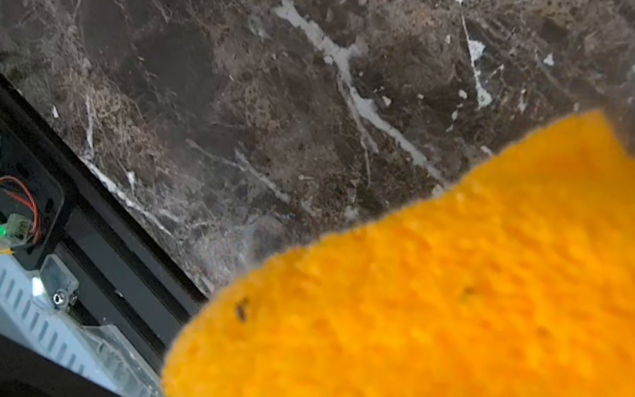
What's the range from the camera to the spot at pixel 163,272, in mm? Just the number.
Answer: 358
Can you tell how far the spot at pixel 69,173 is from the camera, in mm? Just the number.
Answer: 403
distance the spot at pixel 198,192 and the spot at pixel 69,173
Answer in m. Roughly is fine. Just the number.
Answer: 0.11
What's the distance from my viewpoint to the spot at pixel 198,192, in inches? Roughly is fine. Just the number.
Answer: 14
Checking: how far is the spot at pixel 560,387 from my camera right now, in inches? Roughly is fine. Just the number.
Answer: 2
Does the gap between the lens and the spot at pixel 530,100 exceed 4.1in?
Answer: yes
